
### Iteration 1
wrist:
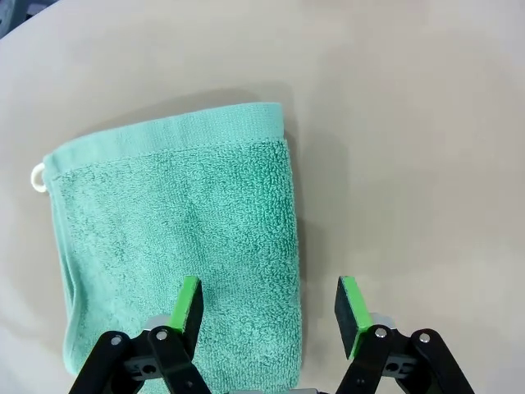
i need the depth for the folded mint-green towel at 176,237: Approximately 15.1 centimeters.
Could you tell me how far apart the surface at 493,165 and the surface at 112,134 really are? It's about 22.4 centimeters.
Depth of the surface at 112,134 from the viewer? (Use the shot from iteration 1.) 15.3 centimeters.
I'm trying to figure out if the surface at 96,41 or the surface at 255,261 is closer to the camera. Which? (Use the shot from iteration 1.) The surface at 255,261 is the nearer one.

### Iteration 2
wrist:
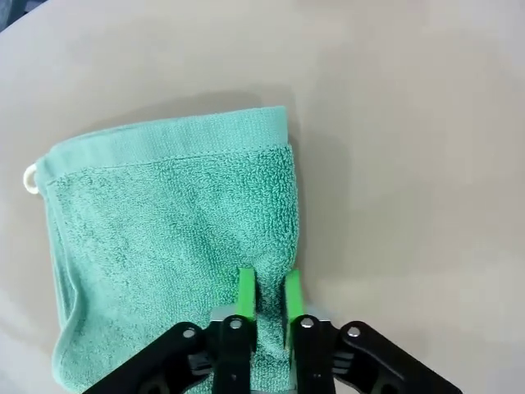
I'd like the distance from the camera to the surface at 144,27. Somewhere near 15.4 centimeters.
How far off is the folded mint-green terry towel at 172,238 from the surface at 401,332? The distance is about 14.6 centimeters.
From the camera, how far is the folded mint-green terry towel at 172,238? It's 15.0 centimeters away.
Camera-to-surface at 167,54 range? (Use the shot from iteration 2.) The depth is 15.5 centimeters.
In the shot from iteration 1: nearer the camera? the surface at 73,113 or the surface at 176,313 The surface at 176,313 is closer.
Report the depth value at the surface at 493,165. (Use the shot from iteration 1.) Roughly 13.8 centimeters.
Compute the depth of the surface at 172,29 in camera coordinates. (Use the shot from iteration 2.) 15.1 centimeters or so.
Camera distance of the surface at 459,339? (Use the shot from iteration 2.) Estimated at 15.2 centimeters.
